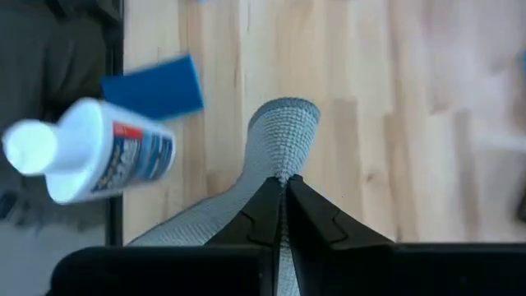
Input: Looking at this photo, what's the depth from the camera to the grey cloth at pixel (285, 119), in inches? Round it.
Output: 5 inches
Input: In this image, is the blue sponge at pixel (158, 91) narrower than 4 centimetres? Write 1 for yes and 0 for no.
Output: 0
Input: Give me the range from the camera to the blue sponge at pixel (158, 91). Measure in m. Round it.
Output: 0.31 metres
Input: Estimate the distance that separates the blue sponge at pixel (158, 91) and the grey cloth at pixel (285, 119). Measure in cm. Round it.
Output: 23 centimetres
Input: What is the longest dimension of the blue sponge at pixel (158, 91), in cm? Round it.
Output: 10 centimetres
